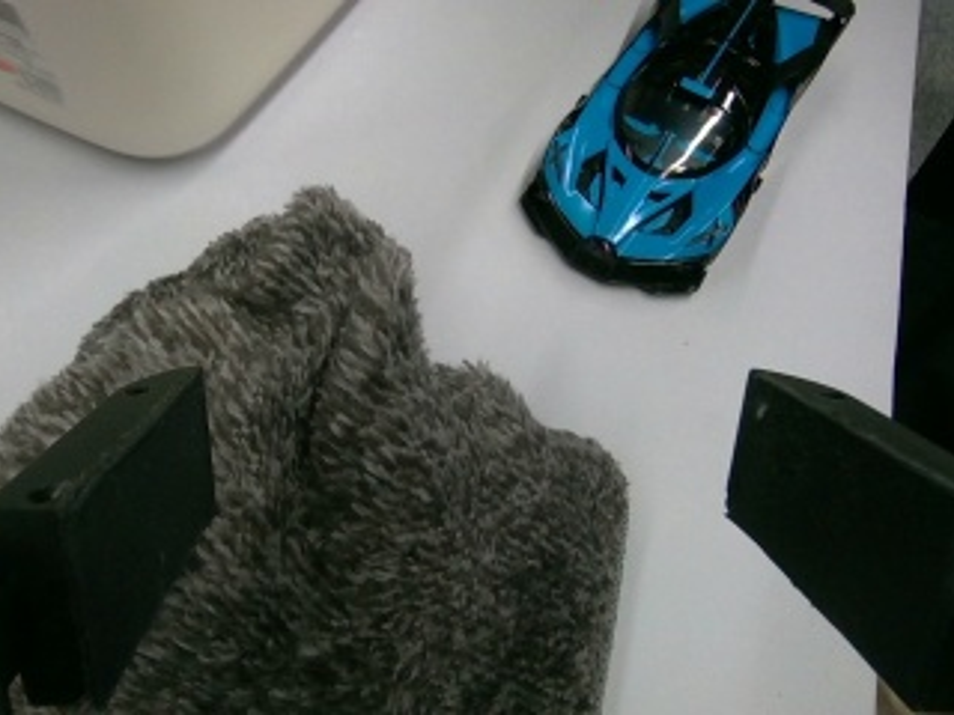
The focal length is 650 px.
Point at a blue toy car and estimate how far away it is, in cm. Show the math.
Position in the image: (639, 189)
Edges: (607, 75), (764, 162)
Size in the image = √((764 − 607)² + (162 − 75)²) = 179 px
Real size ≈ 6.2 cm
Distance = focal length × real size / size in the image = 650 × 6.2 / 179 = 22.5 cm
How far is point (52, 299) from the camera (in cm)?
20.7
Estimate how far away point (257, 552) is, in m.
0.11
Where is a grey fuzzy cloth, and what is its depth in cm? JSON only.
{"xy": [397, 588], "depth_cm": 11.2}
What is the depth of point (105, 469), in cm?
6.5
